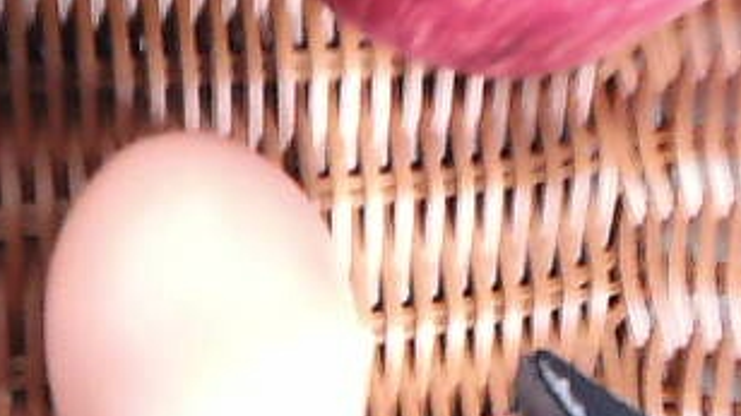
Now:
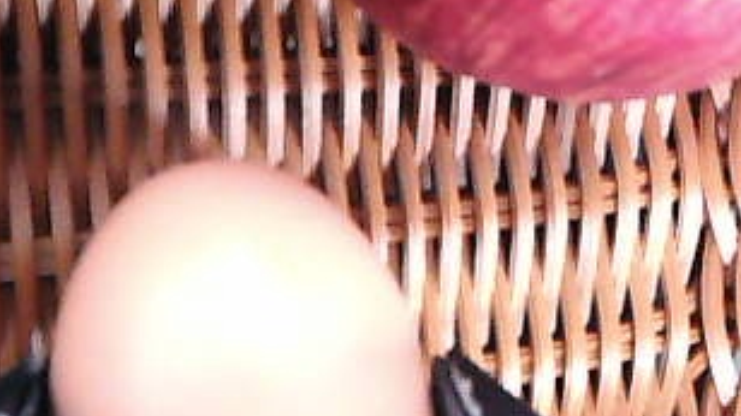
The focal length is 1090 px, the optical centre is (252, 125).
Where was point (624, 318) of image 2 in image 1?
[553, 273]
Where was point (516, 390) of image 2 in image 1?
[460, 334]
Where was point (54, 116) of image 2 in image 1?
[71, 99]
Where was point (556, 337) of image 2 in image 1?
[496, 289]
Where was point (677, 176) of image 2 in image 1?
[596, 154]
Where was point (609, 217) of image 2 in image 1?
[538, 186]
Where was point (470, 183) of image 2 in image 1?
[420, 158]
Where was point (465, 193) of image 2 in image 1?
[416, 166]
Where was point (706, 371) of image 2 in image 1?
[625, 319]
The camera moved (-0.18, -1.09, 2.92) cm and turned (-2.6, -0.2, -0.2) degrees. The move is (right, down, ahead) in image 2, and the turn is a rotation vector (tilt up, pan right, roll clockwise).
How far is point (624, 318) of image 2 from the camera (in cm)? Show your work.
Match in image 1: (553, 273)
Lens distortion: small
Corrected for the turn = (553, 273) rotated by (2.6, 0.2, 0.2) degrees = (555, 224)
Parallax in y = 224 - 318 = -94 px
Pixels from centre = 224 - 125 = 99 px
Depth = (focal length · move down - pixels from centre · move ahead) / parallax = (1090 · (-1.09) - 99 · 2.92) / (-94) = (-1188.1 - 289.08) / (-94) = -1477.18 / (-94) = 15.7 cm
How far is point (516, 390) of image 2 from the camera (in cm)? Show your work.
Match in image 1: (460, 334)
Lens distortion: small
Corrected for the turn = (460, 334) rotated by (2.6, 0.2, 0.2) degrees = (462, 284)
Parallax in y = 284 - 390 = -106 px
Pixels from centre = 284 - 125 = 159 px
Depth = (focal length · move down - pixels from centre · move ahead) / parallax = (1090 · (-1.09) - 159 · 2.92) / (-106) = (-1188.1 - 464.28) / (-106) = -1652.38 / (-106) = 15.6 cm
